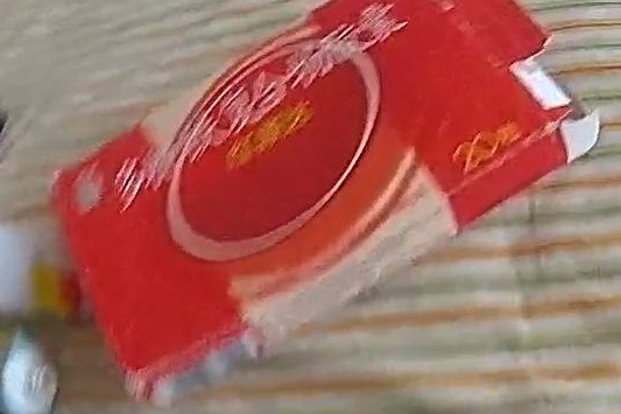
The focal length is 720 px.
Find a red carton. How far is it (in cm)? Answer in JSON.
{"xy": [338, 152], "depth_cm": 19.5}
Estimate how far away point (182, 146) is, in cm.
21.2
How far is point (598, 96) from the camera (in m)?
0.199
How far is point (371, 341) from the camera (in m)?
0.198
